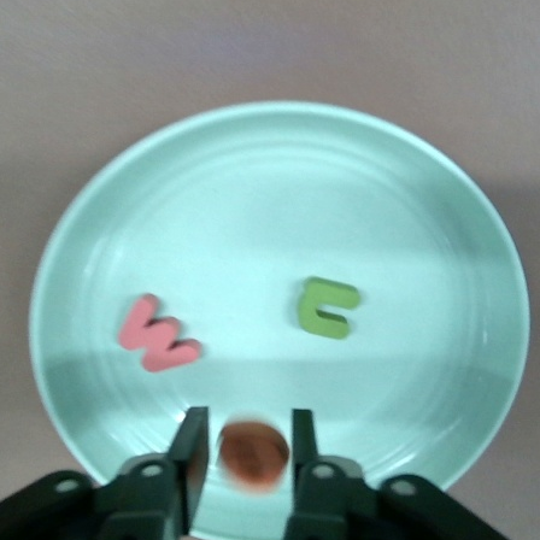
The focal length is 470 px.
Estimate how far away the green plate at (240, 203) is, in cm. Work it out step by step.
Real size ~ 19.3 cm
Opposite edges: (43, 398), (508, 235)
Size in the image = sqrt((508 - 43)**2 + (398 - 235)**2) = 493 px
Depth = focal length * real size / size in the image = 470 * 19.3 / 493 = 18.4 cm
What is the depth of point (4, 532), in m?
0.10
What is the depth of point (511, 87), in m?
0.18
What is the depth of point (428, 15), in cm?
17.3
